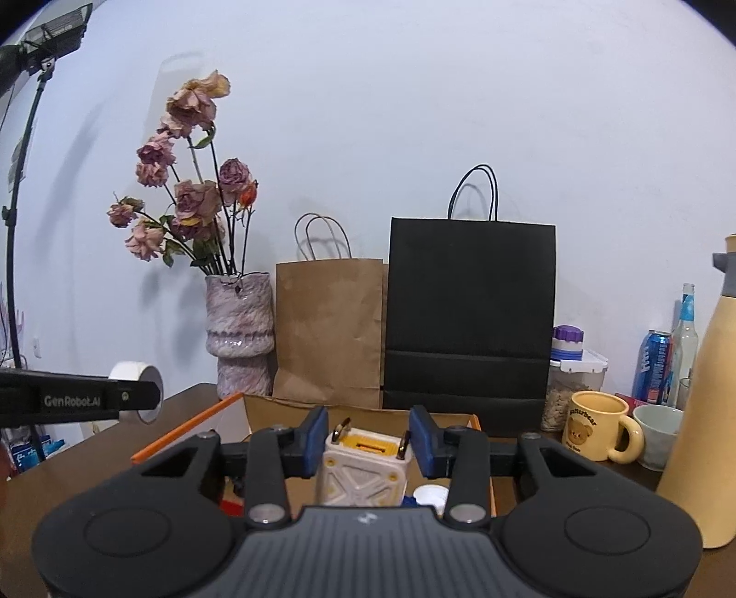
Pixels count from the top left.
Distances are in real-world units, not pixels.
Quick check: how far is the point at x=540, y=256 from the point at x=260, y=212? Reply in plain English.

My estimate is 0.53 meters.

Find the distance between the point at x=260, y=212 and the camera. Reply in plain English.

Somewhere near 0.64 meters.

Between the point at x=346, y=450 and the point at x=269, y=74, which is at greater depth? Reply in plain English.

The point at x=269, y=74 sits farther back.

